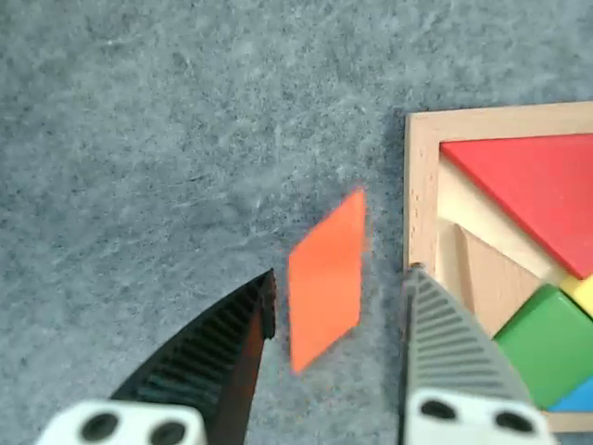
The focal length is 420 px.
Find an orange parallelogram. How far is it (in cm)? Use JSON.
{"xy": [324, 288], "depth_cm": 15.4}
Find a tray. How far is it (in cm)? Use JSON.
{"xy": [421, 196], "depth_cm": 13.9}
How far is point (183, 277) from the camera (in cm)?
16.0
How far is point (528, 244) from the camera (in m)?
0.145
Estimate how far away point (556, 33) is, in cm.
13.1
